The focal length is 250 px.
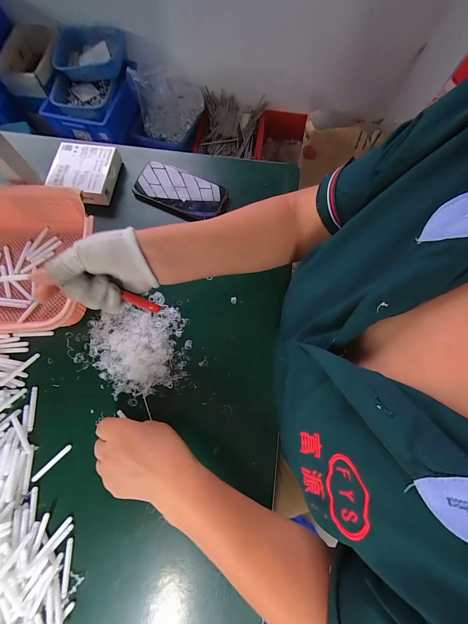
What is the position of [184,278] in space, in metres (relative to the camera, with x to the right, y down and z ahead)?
(-0.062, -0.041, 0.312)

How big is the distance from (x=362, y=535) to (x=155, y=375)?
0.280m

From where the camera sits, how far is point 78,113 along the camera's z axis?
1021mm

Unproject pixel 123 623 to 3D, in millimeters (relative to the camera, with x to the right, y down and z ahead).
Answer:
(-131, 368, 289)

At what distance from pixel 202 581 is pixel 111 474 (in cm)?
18.5

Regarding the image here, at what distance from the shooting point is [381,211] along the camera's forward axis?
0.192 metres

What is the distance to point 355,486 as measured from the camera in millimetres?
168

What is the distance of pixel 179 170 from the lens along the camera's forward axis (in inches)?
17.81

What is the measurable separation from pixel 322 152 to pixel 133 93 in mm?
815

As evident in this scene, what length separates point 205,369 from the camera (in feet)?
1.217

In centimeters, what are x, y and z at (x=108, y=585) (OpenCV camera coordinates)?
(-15.4, 33.5, 30.0)

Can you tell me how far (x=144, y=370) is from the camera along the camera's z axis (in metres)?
0.349

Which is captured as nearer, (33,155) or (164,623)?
(164,623)

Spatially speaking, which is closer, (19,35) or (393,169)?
(393,169)

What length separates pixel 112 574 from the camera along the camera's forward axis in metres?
0.302

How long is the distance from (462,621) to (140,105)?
1.461m

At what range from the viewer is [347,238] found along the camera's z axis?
21.5 centimetres

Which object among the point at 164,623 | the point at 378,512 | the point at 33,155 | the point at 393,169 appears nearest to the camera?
the point at 378,512

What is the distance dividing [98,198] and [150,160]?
118mm

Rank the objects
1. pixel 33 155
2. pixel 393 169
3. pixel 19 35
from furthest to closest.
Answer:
pixel 19 35 → pixel 33 155 → pixel 393 169

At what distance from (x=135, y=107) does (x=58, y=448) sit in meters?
1.270

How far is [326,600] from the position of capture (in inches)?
8.57

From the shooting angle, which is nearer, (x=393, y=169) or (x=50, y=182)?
(x=393, y=169)
